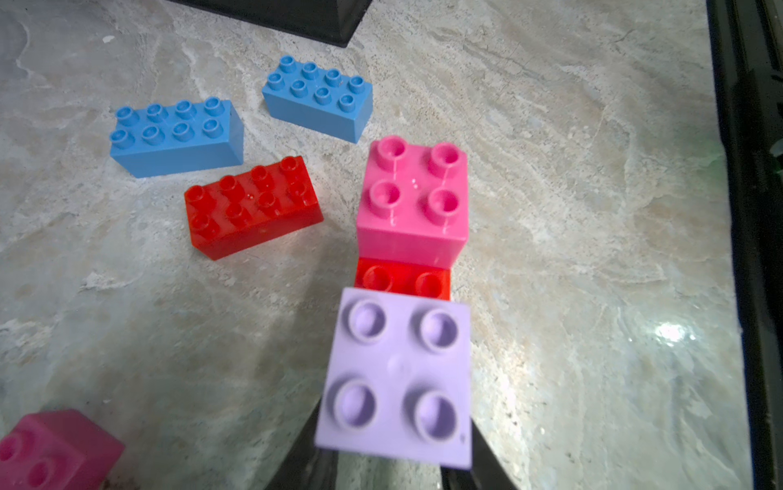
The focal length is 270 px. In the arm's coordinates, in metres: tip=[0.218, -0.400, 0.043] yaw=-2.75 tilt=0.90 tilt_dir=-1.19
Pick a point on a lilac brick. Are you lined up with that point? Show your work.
Lilac brick: pixel (399, 373)
Going straight down, the gripper lands at: (386, 404)
Error right in the image ≈ 0.003 m
Error up in the image ≈ 0.009 m
Image right, in the arm's axes = (cos(yaw), sin(yaw)) = (cos(-2.75), sin(-2.75)) = (-0.924, -0.382)
Image up, in the arm's axes = (-sin(yaw), cos(yaw)) = (0.382, -0.924)
Move = error right × image right + error up × image up = 0.003 × (-0.924, -0.382) + 0.009 × (0.382, -0.924) = (0.001, -0.009) m
New position = tip + move = (0.218, -0.400) + (0.001, -0.009) = (0.219, -0.409) m
Length of the move = √(0.001² + (-0.009)²) = 0.009 m
Lined up (within 0.02 m)? 0.009 < 0.02, so yes
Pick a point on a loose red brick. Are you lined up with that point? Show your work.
Loose red brick: pixel (251, 207)
Going straight down, the gripper lands at: (386, 404)
Error right in the image ≈ -0.069 m
Error up in the image ≈ 0.085 m
Image right, in the arm's axes = (cos(yaw), sin(yaw)) = (cos(-2.75), sin(-2.75)) = (-0.924, -0.382)
Image up, in the arm's axes = (-sin(yaw), cos(yaw)) = (0.382, -0.924)
Move = error right × image right + error up × image up = -0.069 × (-0.924, -0.382) + 0.085 × (0.382, -0.924) = (0.096, -0.052) m
New position = tip + move = (0.218, -0.400) + (0.096, -0.052) = (0.314, -0.452) m
Length of the move = √(0.096² + (-0.052)²) = 0.109 m
Lined up (within 0.02 m)? 0.109 ≥ 0.02, so no
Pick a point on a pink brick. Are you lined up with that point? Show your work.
Pink brick: pixel (412, 203)
Going straight down, the gripper lands at: (386, 404)
Error right in the image ≈ 0.007 m
Error up in the image ≈ 0.048 m
Image right, in the arm's axes = (cos(yaw), sin(yaw)) = (cos(-2.75), sin(-2.75)) = (-0.924, -0.382)
Image up, in the arm's axes = (-sin(yaw), cos(yaw)) = (0.382, -0.924)
Move = error right × image right + error up × image up = 0.007 × (-0.924, -0.382) + 0.048 × (0.382, -0.924) = (0.012, -0.047) m
New position = tip + move = (0.218, -0.400) + (0.012, -0.047) = (0.230, -0.447) m
Length of the move = √(0.012² + (-0.047)²) = 0.049 m
Lined up (within 0.02 m)? 0.049 ≥ 0.02, so no
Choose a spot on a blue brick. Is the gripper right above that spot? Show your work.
Blue brick: pixel (175, 136)
Going straight down, the gripper lands at: (386, 404)
Error right in the image ≈ -0.116 m
Error up in the image ≈ 0.123 m
Image right, in the arm's axes = (cos(yaw), sin(yaw)) = (cos(-2.75), sin(-2.75)) = (-0.924, -0.382)
Image up, in the arm's axes = (-sin(yaw), cos(yaw)) = (0.382, -0.924)
Move = error right × image right + error up × image up = -0.116 × (-0.924, -0.382) + 0.123 × (0.382, -0.924) = (0.154, -0.069) m
New position = tip + move = (0.218, -0.400) + (0.154, -0.069) = (0.372, -0.469) m
Length of the move = √(0.154² + (-0.069)²) = 0.169 m
Lined up (within 0.02 m)? 0.169 ≥ 0.02, so no
